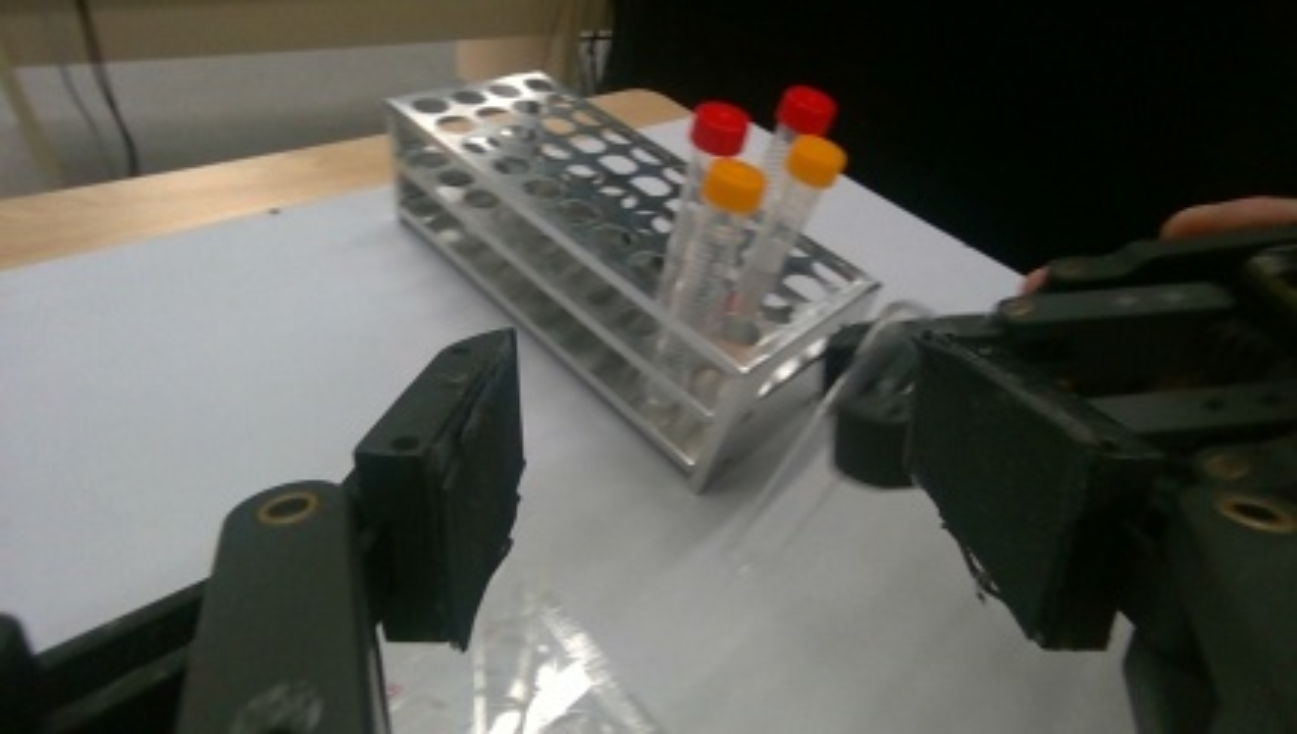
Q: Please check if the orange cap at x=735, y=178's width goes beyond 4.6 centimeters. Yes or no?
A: no
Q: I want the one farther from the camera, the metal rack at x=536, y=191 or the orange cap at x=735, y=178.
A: metal rack
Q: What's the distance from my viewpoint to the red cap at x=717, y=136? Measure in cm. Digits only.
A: 23.6
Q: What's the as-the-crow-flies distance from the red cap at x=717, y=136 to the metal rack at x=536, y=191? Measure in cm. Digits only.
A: 9.9
